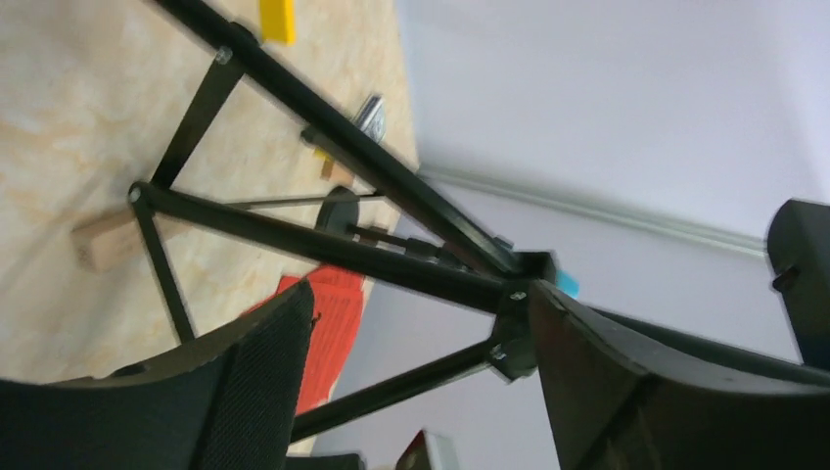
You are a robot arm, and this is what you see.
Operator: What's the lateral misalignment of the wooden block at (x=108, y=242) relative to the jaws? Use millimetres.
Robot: It comes to 185mm left.
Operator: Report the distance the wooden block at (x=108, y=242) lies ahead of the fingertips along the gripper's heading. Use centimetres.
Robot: Looks like 7.4cm.
